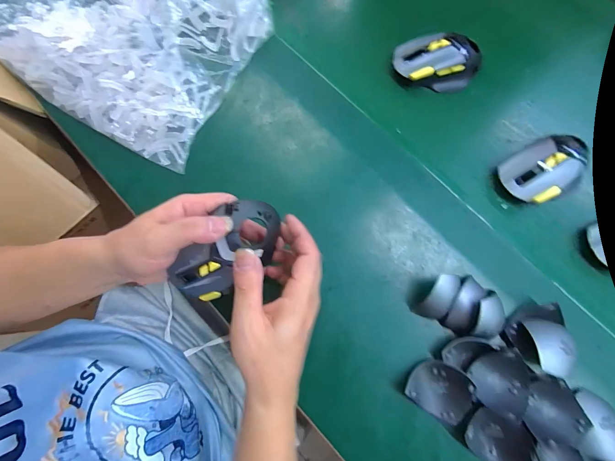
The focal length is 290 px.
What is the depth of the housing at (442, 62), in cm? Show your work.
Opposite edges: (391, 67), (482, 57)
Real size ≈ 12.0 cm
Size in the image = √((482 - 391)² + (67 - 57)²) = 92 px
Depth = focal length · real size / size in the image = 290 · 12.0 / 92 = 37.8 cm
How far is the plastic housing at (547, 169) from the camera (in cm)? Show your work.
Opposite edges: (506, 193), (584, 143)
Real size ≈ 11.2 cm
Size in the image = √((584 - 506)² + (193 - 143)²) = 93 px
Depth = focal length · real size / size in the image = 290 · 11.2 / 93 = 34.9 cm
